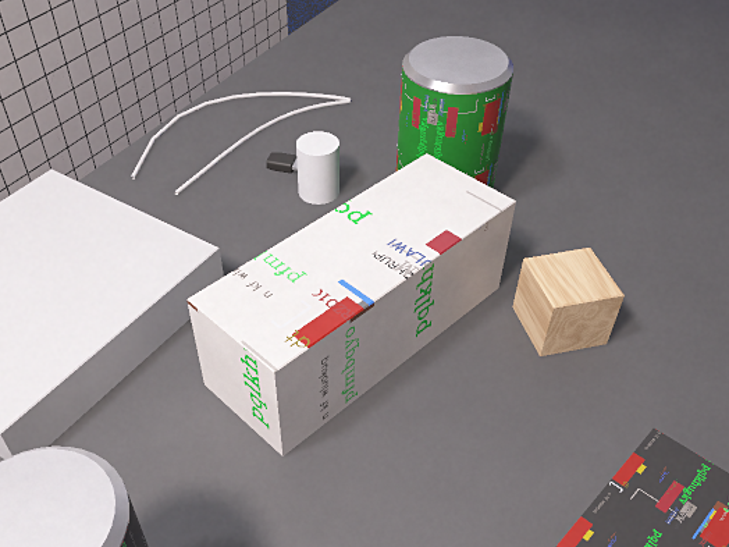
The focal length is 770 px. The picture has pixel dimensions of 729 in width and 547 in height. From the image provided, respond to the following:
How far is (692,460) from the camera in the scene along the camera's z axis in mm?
407

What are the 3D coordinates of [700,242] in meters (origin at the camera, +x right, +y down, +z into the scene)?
(0.238, -0.021, 0.564)

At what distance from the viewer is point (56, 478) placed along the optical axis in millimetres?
270

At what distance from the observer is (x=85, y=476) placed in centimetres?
27.1

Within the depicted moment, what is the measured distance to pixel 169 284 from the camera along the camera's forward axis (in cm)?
47.0

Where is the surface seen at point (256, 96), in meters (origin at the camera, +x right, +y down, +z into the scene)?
(-0.099, -0.159, 0.705)

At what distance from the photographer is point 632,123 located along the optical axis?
0.679m

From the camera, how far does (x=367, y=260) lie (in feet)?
1.419

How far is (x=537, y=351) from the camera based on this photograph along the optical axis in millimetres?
482

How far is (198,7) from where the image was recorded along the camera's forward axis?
3.512 feet

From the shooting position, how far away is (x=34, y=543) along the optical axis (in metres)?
0.251

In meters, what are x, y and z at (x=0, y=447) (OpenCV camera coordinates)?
(-0.198, 0.095, 0.402)
